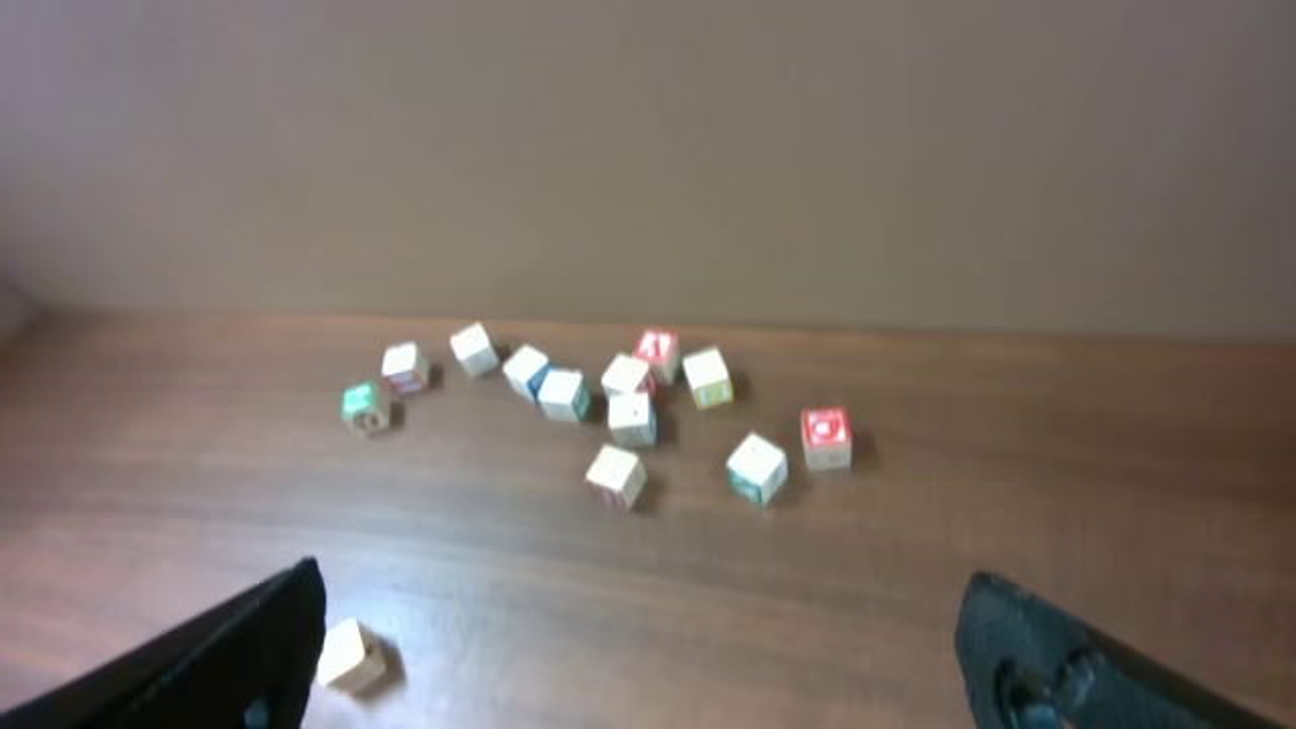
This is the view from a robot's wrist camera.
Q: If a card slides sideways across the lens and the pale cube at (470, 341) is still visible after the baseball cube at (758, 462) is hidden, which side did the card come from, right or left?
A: right
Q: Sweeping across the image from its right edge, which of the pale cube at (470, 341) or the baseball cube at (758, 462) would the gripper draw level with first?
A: the baseball cube
